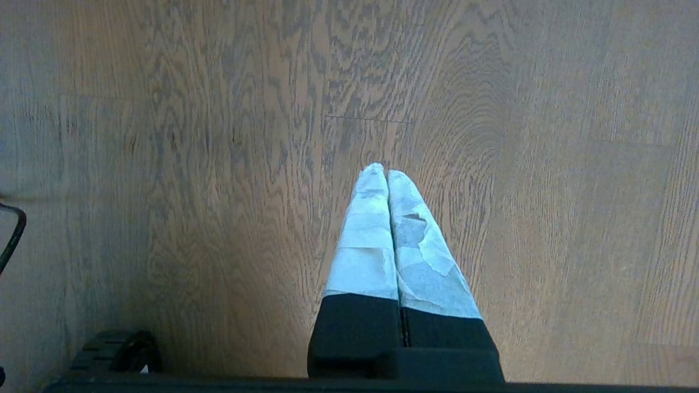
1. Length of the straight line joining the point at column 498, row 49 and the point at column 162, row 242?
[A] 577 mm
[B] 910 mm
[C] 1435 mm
A
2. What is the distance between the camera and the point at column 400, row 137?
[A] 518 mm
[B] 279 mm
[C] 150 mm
A
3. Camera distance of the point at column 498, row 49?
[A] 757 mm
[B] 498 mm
B
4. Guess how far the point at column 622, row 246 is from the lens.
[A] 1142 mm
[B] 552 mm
B
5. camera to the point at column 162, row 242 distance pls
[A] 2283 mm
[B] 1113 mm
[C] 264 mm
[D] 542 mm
D
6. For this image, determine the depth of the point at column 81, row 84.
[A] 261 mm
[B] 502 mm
B
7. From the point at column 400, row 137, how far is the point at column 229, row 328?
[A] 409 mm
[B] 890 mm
A
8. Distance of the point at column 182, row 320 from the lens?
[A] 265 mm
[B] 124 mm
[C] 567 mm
C
